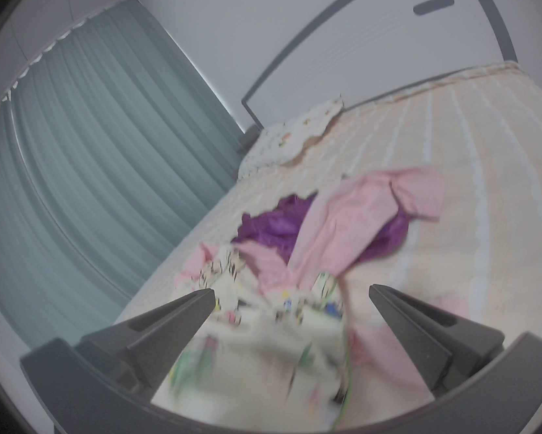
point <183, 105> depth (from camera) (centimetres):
119.5
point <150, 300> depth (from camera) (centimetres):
56.1
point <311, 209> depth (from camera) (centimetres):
18.3
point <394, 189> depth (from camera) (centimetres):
15.6
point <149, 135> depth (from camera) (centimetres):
109.1
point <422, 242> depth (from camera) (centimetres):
13.3
